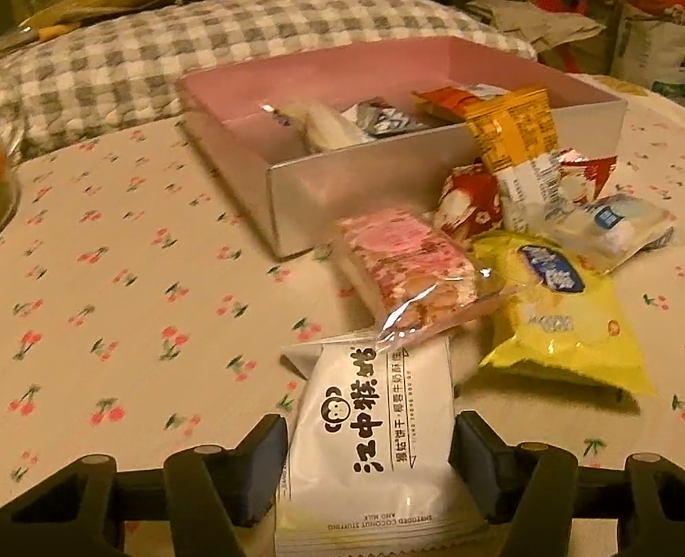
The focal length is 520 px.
Which of the surface at (153, 32) and the surface at (493, 176) is the camera farther from?
surface at (153, 32)
Which of the surface at (643, 469) and the surface at (151, 286) is the camera farther from?
surface at (151, 286)
Which of the surface at (382, 1) and the surface at (253, 160) is the camera farther from?
surface at (382, 1)
I'd like to know the distance between the surface at (643, 469) and the surface at (151, 286). [meters]
0.218
What's the distance to the surface at (413, 476) from the camera position in meters?
0.134
Estimate the true distance between the surface at (413, 476) and the surface at (153, 32). [meters]
0.440
Quick check: how far is the surface at (382, 1) from the surface at (493, 176) in meters?
0.357
